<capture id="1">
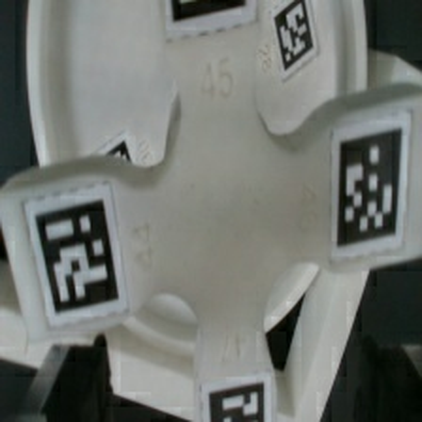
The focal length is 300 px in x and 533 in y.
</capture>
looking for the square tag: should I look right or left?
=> Left.
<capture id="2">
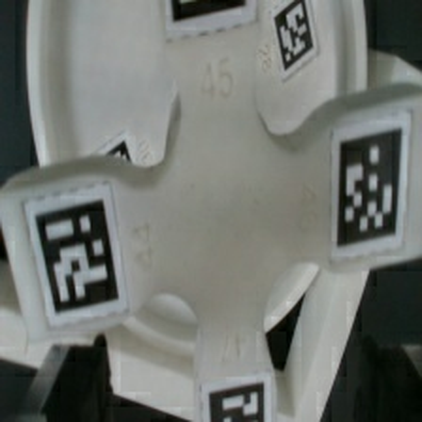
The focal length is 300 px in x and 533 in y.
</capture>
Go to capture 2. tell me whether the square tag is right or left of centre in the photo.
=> Left.
